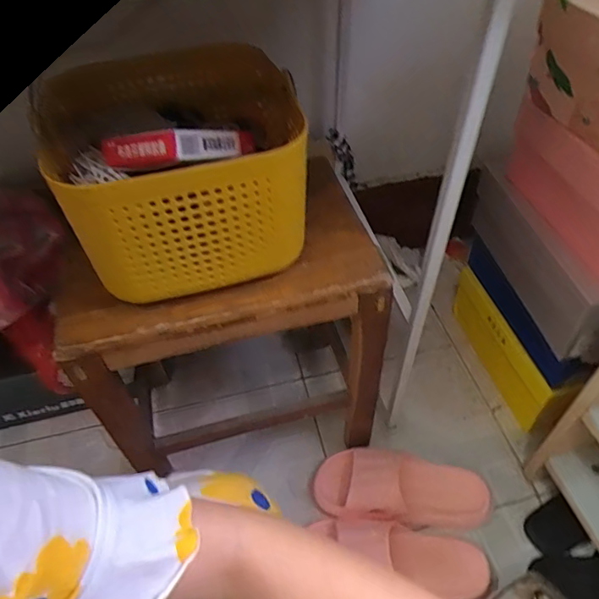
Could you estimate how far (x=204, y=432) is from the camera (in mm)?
692

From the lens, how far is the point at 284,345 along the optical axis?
100.4 cm

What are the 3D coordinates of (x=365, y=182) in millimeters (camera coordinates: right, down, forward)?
(130, -229, 976)

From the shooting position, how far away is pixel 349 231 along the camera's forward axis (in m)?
0.574

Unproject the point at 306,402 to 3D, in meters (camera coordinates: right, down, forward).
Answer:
(0.010, 0.144, 0.701)

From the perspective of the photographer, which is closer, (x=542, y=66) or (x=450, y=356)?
(x=542, y=66)

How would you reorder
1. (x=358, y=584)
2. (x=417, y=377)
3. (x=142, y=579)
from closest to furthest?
(x=142, y=579) < (x=358, y=584) < (x=417, y=377)

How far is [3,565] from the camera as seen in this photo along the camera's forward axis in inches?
9.12

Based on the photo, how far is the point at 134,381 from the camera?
859mm

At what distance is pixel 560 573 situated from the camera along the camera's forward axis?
2.301ft

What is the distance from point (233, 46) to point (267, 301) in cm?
28.6

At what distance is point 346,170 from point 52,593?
30.53 inches

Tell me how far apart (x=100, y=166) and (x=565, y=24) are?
0.514 meters

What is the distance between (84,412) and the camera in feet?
3.058

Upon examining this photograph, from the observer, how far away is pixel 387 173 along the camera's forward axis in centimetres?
96.1

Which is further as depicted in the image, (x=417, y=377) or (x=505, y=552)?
(x=417, y=377)

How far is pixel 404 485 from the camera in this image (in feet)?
2.450

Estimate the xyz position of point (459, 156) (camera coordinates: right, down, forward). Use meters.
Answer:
(0.149, -0.133, 0.464)

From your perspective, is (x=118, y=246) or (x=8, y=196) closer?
(x=118, y=246)

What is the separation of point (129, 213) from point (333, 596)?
12.67 inches

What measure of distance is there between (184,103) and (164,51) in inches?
2.33

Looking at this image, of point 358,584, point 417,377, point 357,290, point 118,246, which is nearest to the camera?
point 358,584

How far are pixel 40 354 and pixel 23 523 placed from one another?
61.8cm
